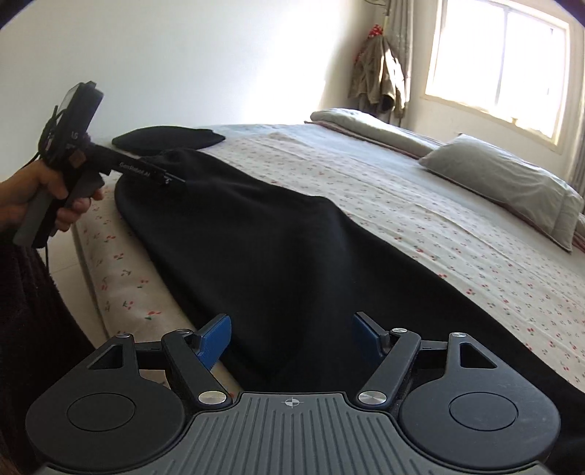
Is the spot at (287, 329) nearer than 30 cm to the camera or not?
yes
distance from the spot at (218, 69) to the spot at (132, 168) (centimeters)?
~160.3 cm
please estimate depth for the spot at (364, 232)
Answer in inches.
~13.9 in
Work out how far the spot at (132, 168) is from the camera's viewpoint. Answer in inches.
~9.4 in
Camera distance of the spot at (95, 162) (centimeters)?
~20.4 cm
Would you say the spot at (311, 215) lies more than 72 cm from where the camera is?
no
